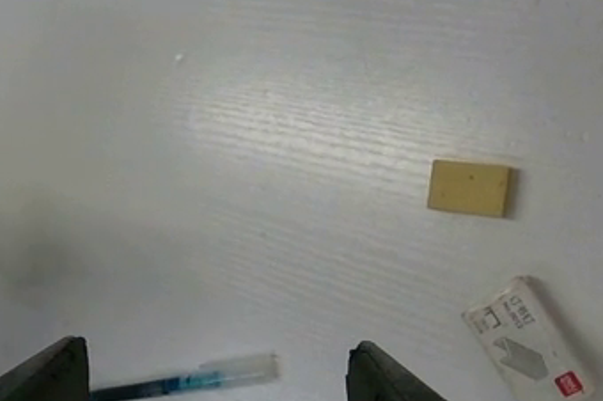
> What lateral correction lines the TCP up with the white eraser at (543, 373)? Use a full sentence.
Lining my fingers up with the white eraser at (543, 373) takes a sideways move of 5.1 inches to the right.
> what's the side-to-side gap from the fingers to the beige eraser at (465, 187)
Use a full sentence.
The horizontal offset in the image from the tool tip to the beige eraser at (465, 187) is 4.0 inches to the right.
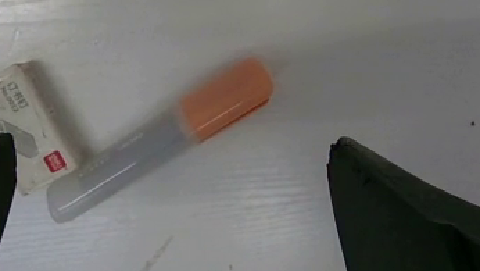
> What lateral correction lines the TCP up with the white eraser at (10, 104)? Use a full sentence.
Lining my fingers up with the white eraser at (10, 104) takes a sideways move of 3.0 inches to the left.
